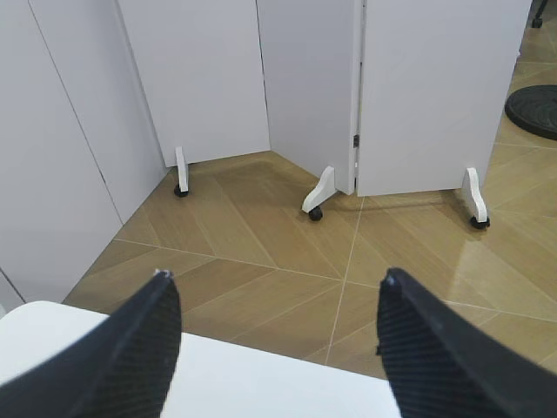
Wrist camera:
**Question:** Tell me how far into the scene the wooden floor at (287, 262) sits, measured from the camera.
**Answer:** 1253 mm

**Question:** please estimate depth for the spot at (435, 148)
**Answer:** 1282 mm

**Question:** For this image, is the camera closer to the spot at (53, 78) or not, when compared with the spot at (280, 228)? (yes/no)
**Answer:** Yes

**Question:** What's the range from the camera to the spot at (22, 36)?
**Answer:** 958 mm

